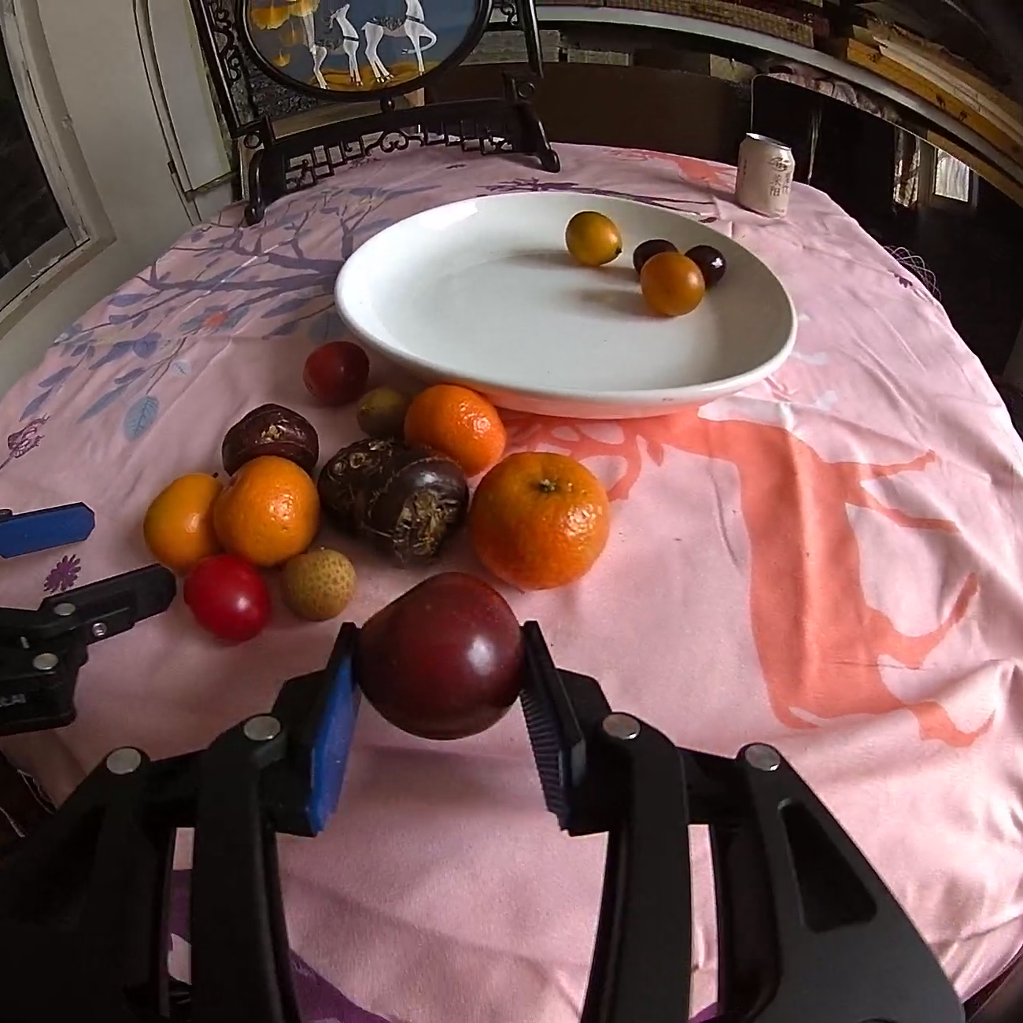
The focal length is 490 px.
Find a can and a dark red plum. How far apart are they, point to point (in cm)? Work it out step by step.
Can: pixel (767, 173), depth ≈ 32.2 cm
Dark red plum: pixel (442, 664), depth ≈ 9.7 cm
Gap in the image plane ≈ 51.1 cm
Depth gap = 32.2 - 9.7 = 22.5 cm
Straight-line distance = √(gap in the image plane² + depth gap²) = √(51.1² + 22.5²) = 55.8 cm
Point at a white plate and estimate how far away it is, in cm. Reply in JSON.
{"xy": [450, 315], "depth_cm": 25.3}
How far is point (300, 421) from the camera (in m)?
0.184
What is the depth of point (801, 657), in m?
0.125
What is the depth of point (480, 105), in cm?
44.9
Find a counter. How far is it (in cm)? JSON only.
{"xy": [842, 486], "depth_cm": 15.8}
